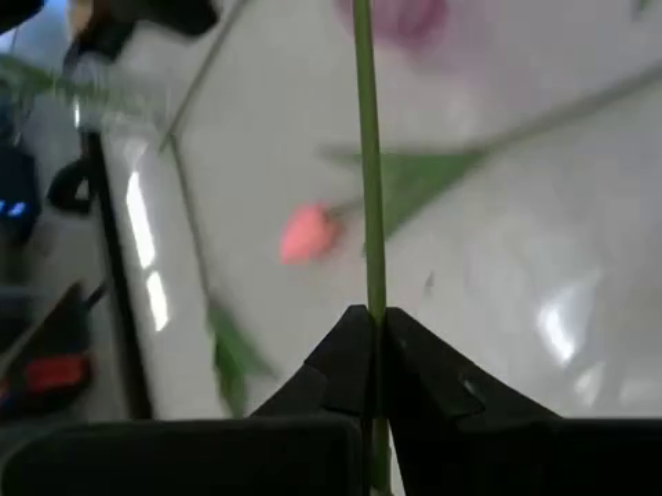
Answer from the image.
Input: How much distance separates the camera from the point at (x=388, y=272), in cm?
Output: Roughly 28.4 cm from the viewpoint.
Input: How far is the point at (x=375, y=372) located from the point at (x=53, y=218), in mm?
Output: I'd say 3433 mm.
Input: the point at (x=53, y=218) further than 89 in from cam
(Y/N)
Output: Y
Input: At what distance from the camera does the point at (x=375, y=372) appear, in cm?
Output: Its depth is about 8.2 cm.
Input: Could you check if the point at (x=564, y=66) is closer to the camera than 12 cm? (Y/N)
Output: N
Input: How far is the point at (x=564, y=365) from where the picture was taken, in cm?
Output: Estimated at 21.5 cm.
